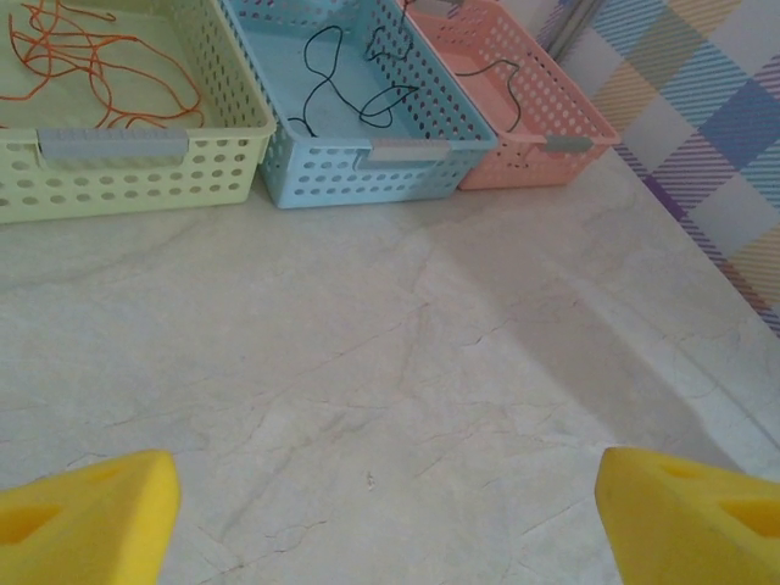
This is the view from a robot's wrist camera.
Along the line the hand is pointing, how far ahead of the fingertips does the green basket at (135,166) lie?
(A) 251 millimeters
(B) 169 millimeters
A
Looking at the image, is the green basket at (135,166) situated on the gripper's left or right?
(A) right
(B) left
B
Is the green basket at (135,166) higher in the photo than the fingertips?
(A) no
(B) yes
B
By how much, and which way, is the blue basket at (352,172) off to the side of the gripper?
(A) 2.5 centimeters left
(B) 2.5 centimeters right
A
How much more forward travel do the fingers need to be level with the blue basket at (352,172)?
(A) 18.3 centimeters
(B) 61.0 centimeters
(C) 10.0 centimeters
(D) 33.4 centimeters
D
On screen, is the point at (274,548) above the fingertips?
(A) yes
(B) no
B
